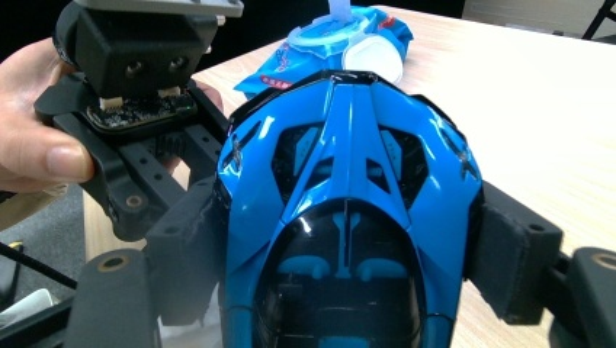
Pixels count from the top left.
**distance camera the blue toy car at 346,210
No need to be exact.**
7cm.

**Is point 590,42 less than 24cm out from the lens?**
No.

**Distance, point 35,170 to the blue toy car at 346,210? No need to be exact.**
12cm.

